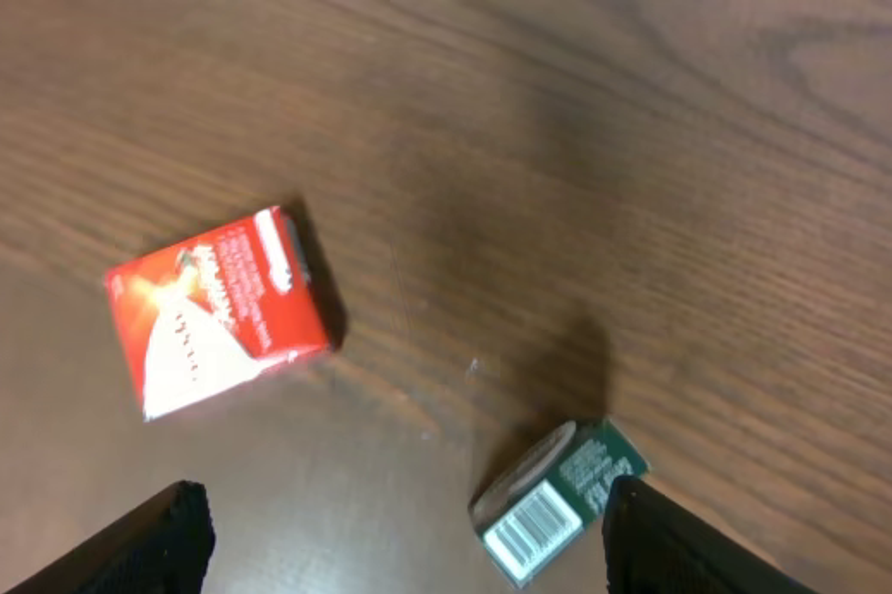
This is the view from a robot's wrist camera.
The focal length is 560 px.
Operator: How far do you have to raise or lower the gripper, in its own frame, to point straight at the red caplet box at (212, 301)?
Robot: Down 1.3 inches
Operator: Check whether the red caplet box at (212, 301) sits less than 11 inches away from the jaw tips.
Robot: Yes
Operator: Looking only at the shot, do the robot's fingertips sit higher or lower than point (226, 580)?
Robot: Higher
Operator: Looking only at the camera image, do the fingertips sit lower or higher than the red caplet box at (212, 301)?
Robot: Lower
